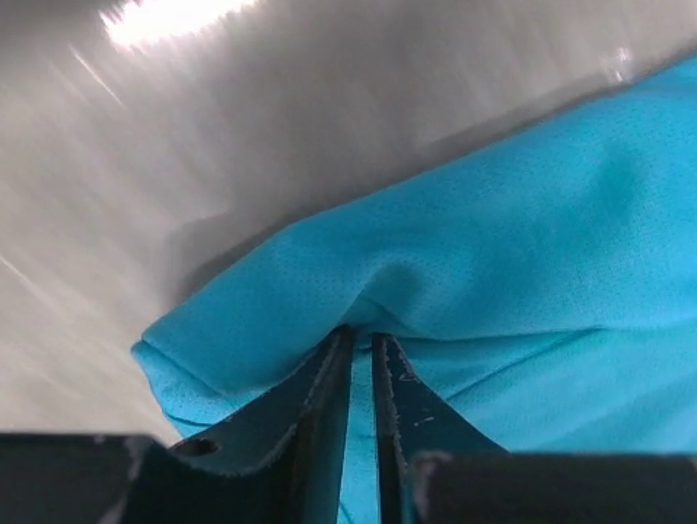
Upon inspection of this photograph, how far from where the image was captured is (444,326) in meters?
0.142

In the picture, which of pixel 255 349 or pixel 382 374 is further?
pixel 255 349

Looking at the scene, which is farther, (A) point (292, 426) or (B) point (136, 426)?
(B) point (136, 426)

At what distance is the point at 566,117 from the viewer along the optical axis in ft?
0.414

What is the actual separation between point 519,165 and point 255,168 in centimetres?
6.0

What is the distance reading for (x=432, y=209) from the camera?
0.132m

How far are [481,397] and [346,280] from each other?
5.5cm

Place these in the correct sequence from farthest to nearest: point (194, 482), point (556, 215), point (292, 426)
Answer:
point (556, 215) → point (292, 426) → point (194, 482)

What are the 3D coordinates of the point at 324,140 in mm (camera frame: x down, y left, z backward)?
(-27, 5, -128)

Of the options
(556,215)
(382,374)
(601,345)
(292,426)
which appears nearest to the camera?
(292,426)

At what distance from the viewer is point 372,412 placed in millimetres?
89

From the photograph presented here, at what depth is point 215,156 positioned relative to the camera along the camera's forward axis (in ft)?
0.422

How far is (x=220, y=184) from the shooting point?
0.132 m

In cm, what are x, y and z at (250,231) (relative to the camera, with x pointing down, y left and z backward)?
(-0.7, 2.3, -13.8)

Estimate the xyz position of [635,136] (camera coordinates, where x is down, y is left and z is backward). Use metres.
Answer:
(-0.028, -0.065, -0.125)

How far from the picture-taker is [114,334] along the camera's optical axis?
0.490 ft

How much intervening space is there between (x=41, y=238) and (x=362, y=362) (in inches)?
3.20

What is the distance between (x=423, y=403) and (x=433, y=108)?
0.066m

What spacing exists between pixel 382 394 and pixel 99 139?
0.270 ft

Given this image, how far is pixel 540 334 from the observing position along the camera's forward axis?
14.8cm

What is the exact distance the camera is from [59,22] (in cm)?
11.5

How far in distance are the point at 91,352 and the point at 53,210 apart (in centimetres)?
4.0
